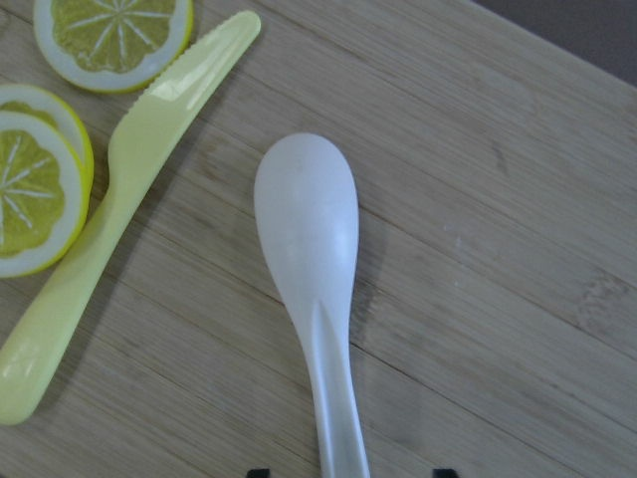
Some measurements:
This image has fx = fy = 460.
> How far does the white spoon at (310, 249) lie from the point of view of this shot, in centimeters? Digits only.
15.9
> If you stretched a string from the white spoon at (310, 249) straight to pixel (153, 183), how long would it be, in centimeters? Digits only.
6.9
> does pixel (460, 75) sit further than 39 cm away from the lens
no
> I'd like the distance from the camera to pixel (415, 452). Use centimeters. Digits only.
17.3
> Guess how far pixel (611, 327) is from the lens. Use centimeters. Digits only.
17.1
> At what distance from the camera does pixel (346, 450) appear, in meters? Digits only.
0.164
